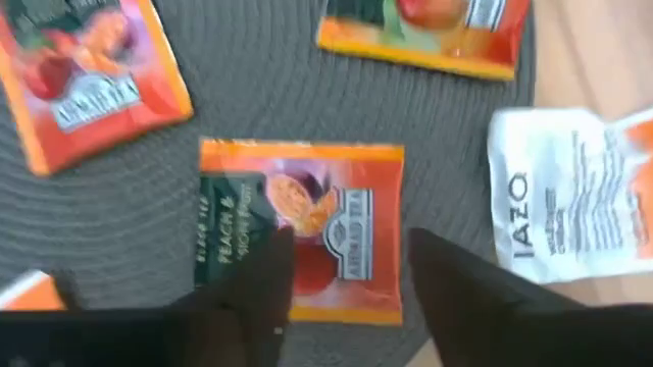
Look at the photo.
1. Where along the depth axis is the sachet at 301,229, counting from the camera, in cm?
11.9 centimetres, roughly.
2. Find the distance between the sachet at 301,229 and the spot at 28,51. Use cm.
Estimated: 12.4 centimetres.
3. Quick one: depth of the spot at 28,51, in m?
Approximately 0.124 metres.
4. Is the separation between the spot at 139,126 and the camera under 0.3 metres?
Yes
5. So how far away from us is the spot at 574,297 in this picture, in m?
The depth is 0.123 metres.
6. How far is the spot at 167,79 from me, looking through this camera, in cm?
12.5 centimetres, roughly.
